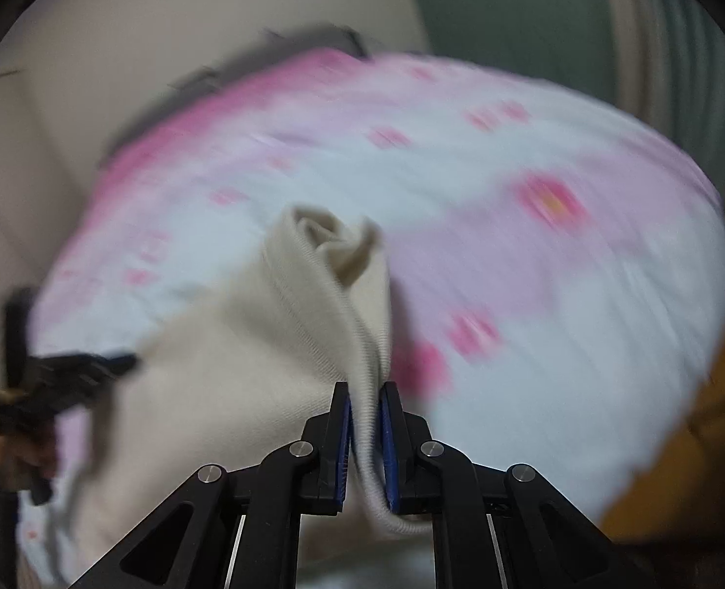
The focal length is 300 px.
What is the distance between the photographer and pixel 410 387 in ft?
0.63

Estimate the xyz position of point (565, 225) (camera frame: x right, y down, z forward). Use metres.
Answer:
(0.194, -0.069, 0.237)

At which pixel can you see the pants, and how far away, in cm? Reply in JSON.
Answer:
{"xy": [242, 364], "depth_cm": 18.0}

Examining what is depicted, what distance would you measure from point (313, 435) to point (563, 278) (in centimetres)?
22.7

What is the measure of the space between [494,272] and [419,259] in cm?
6.5

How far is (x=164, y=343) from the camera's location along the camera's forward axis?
8.78 inches

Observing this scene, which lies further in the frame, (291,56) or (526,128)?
(291,56)

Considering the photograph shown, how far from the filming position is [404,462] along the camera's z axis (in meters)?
0.07

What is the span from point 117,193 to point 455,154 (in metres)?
1.46

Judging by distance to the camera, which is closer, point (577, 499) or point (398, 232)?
point (577, 499)

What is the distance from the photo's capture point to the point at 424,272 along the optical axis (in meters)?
0.25

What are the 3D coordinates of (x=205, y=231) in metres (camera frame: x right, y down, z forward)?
(-0.215, -0.089, 0.368)

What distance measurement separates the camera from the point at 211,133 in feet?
2.78

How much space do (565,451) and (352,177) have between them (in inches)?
14.30

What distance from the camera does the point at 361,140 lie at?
0.42 meters

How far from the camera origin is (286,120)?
595mm

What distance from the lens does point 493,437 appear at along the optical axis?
0.16 meters

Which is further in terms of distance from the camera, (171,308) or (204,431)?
(171,308)
